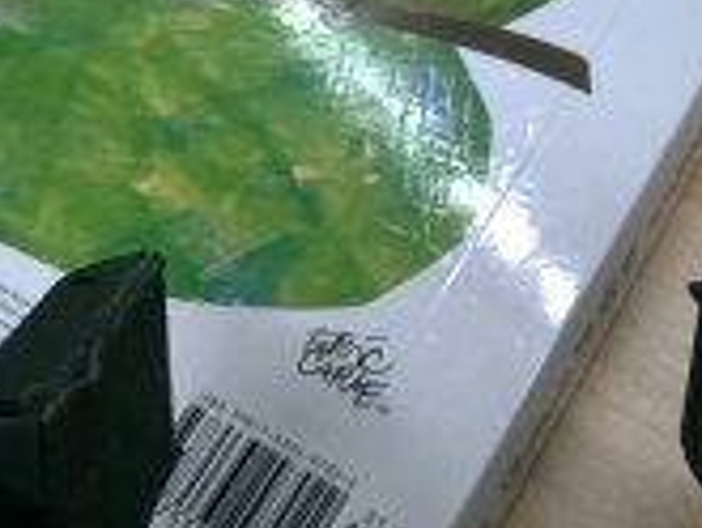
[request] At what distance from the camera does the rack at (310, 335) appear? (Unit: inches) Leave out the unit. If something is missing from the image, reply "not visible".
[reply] not visible
